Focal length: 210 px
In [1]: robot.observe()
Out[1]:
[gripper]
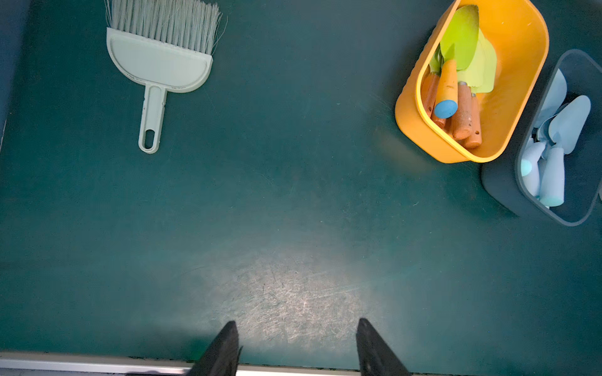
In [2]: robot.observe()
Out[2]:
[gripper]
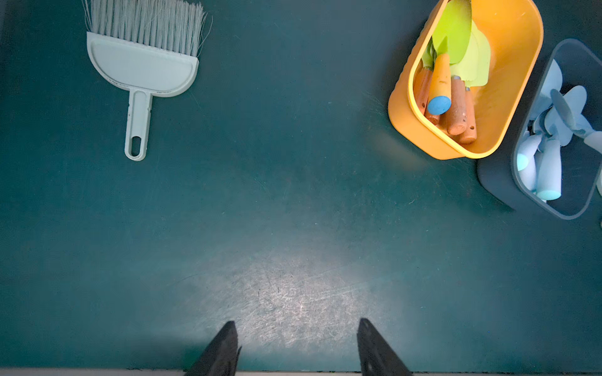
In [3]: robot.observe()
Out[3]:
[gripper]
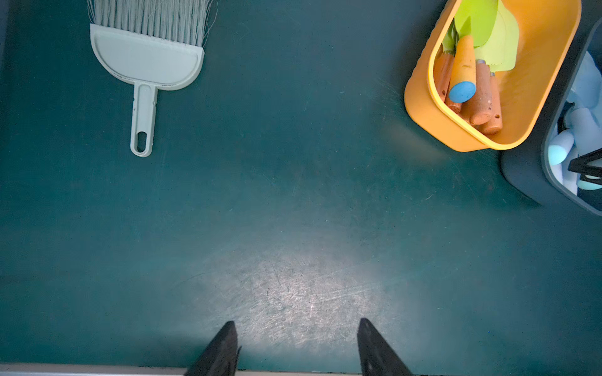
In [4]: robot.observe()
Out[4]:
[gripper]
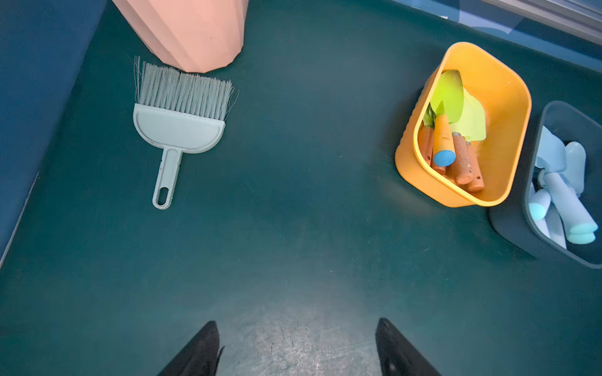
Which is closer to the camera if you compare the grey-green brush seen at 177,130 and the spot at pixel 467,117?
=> the grey-green brush seen at 177,130
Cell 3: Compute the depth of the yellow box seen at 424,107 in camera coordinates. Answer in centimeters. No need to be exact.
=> about 27 centimeters
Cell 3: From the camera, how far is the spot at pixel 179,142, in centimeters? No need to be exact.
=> about 26 centimeters
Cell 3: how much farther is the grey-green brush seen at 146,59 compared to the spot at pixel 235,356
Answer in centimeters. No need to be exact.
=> about 15 centimeters
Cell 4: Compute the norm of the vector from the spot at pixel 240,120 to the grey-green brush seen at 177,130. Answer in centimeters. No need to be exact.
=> about 9 centimeters
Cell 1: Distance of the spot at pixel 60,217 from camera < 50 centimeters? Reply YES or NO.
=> YES
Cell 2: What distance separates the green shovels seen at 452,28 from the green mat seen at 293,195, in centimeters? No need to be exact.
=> about 33 centimeters
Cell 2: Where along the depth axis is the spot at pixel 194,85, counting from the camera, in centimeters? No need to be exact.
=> about 27 centimeters
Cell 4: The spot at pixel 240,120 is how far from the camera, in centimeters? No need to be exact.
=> about 32 centimeters
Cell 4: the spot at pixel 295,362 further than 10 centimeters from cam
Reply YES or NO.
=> YES
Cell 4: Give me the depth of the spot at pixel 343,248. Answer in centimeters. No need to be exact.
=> about 31 centimeters
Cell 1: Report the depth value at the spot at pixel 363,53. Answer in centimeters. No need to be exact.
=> about 33 centimeters
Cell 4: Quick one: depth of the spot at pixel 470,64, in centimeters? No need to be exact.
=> about 35 centimeters
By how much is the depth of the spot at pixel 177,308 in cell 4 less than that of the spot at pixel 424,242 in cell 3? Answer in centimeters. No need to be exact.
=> 6 centimeters
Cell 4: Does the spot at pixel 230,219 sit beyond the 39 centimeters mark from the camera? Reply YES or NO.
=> NO
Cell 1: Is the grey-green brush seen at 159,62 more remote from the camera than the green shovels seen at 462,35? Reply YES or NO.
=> NO
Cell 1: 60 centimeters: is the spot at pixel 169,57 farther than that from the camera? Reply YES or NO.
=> NO
